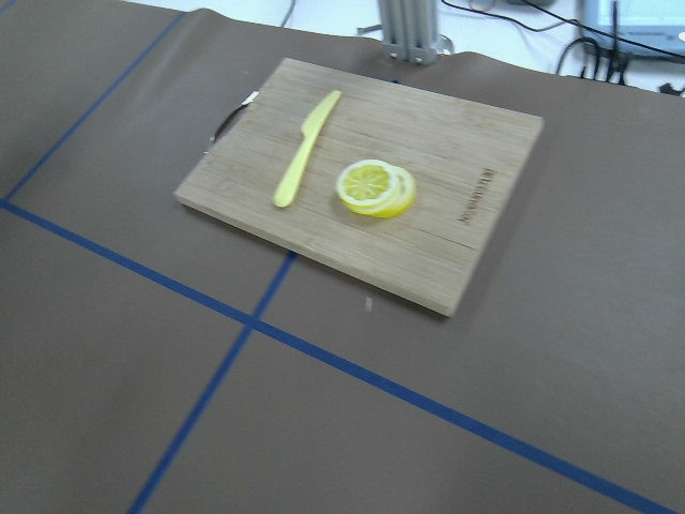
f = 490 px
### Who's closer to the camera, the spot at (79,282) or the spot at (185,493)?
The spot at (185,493)

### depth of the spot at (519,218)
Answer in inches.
Roughly 18.4 inches

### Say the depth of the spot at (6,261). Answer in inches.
Roughly 22.2 inches

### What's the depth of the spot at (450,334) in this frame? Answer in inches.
Roughly 16.6 inches

